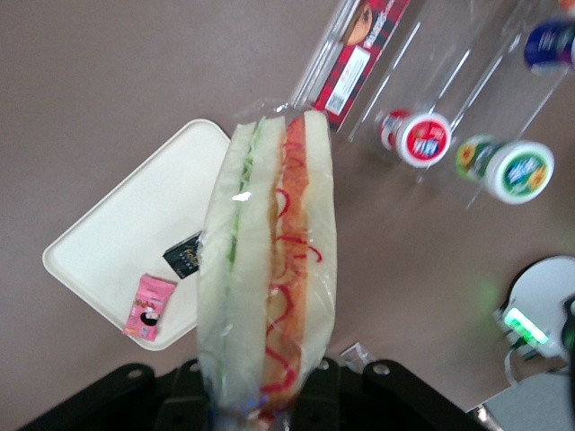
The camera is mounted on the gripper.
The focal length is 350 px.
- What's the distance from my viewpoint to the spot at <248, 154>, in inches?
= 6
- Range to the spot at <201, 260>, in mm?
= 121
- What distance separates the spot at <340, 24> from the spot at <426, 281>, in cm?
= 45
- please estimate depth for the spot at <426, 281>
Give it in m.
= 0.63
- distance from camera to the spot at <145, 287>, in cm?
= 56
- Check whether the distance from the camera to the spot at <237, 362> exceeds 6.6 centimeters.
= yes
